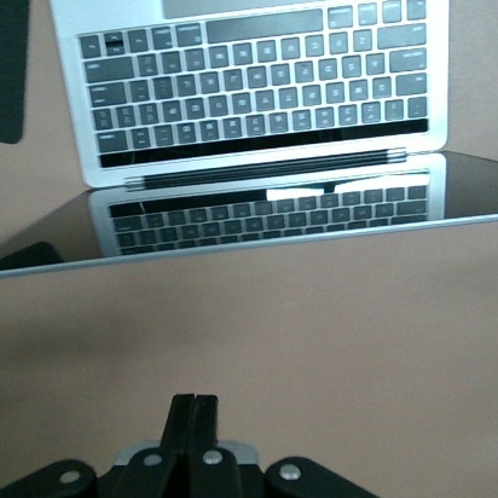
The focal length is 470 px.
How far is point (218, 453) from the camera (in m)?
0.118
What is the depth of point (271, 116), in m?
0.377
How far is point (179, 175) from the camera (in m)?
0.391
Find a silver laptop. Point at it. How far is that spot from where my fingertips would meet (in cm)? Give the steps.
Where the fingertips would meet: pixel (195, 422), depth ≈ 16.4 cm
Silver laptop: pixel (214, 64), depth ≈ 36.6 cm
Ahead = object depth - fingertip depth = 36.6 - 16.4 = 20.2 cm
Right of the fingertips ≈ 0.2 cm
Down from the fingertips ≈ -20.4 cm
Total distance = √(ahead² + right² + down²) = √(20.2² + 0.2² + (-20.4)²) = 28.7 cm
